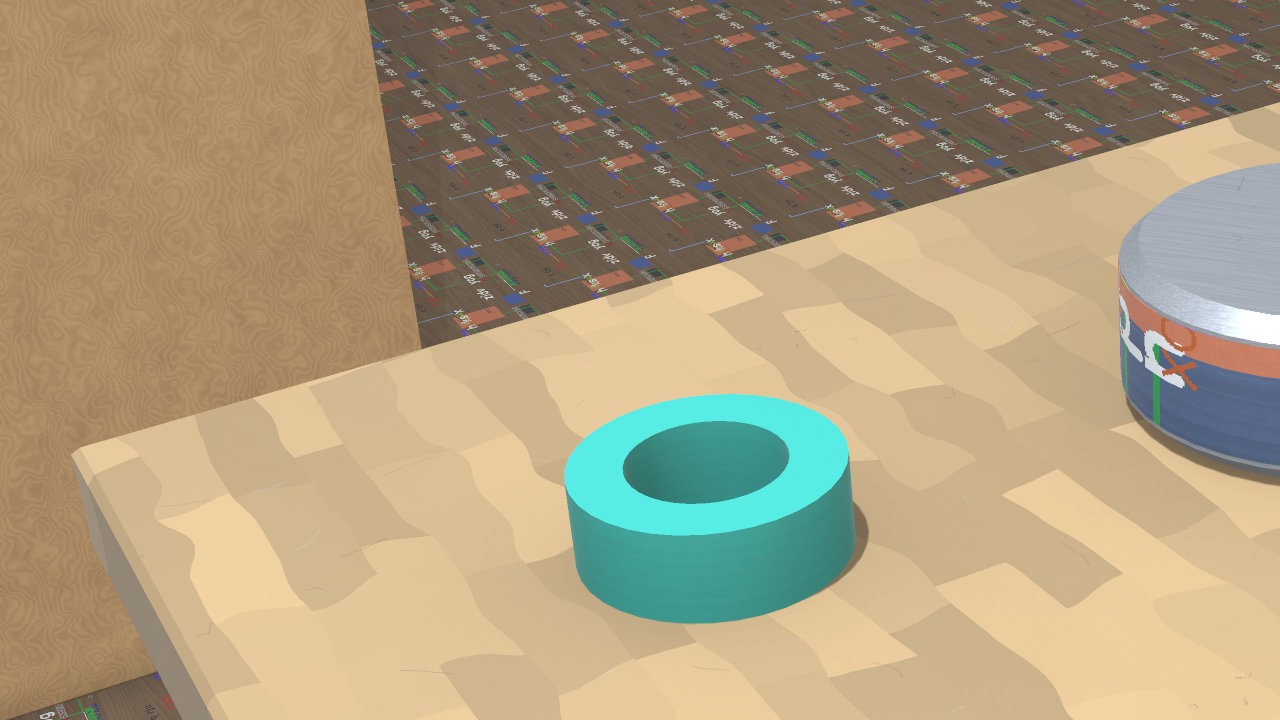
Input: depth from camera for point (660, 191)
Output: The camera sees point (660, 191) at a depth of 304.6 cm.
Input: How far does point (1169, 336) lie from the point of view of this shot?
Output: Point (1169, 336) appears at a camera distance of 48.3 cm.
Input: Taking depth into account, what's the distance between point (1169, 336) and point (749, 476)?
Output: Going straight from point (1169, 336) to point (749, 476) covers 8.6 cm.
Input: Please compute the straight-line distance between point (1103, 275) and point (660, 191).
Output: Point (1103, 275) and point (660, 191) are 248.3 cm apart.
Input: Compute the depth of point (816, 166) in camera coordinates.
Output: The camera is separated from point (816, 166) by 306.4 cm.
